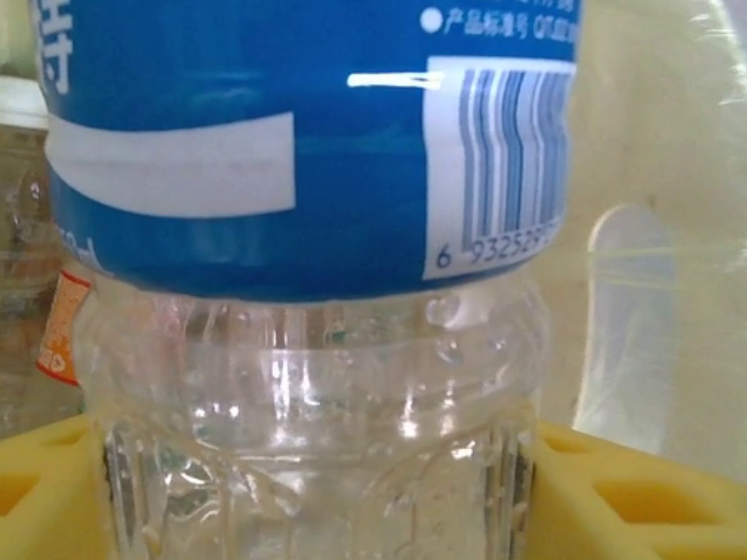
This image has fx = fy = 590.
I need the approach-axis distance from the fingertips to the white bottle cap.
18.1 cm

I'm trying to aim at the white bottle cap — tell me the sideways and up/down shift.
13.2 cm to the left; 1.2 cm up

